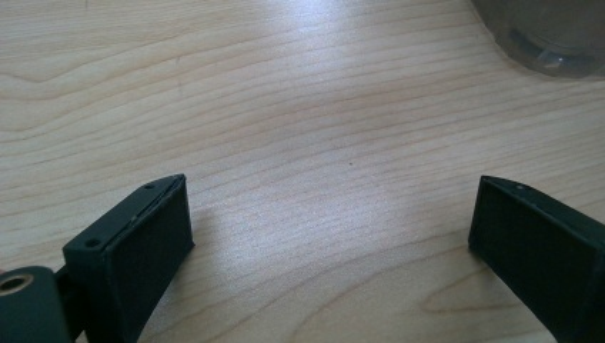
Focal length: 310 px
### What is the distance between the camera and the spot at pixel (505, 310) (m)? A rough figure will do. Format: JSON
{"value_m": 0.09}

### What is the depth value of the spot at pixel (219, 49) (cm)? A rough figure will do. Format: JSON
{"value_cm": 14}

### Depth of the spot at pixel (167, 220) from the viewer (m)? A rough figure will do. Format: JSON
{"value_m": 0.08}

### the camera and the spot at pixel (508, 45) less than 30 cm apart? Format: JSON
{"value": true}

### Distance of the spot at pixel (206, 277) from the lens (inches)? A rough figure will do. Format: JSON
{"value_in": 4}

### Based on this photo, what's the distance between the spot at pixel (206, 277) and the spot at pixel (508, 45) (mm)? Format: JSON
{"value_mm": 155}

